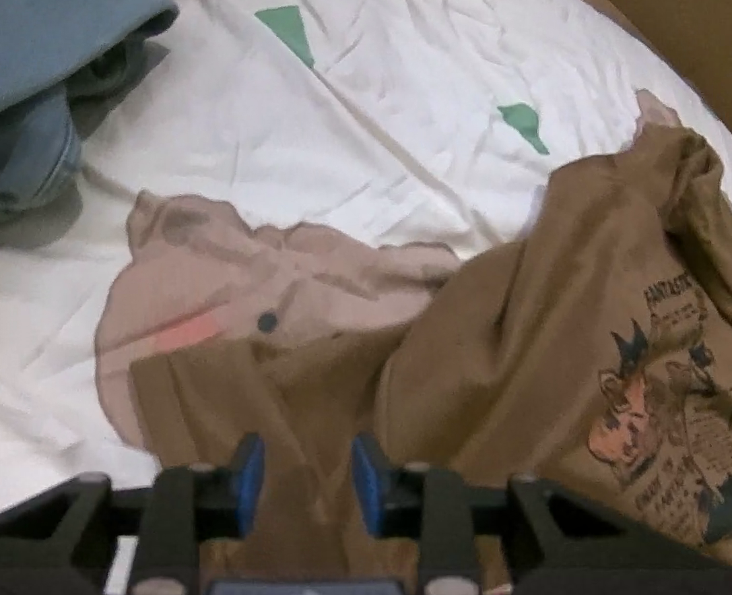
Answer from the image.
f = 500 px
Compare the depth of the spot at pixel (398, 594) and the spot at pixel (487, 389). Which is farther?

Looks like the spot at pixel (487, 389).

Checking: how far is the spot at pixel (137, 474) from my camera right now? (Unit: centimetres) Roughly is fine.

Maybe 21 centimetres.

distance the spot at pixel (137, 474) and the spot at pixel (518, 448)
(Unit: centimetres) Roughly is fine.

It comes to 20 centimetres.

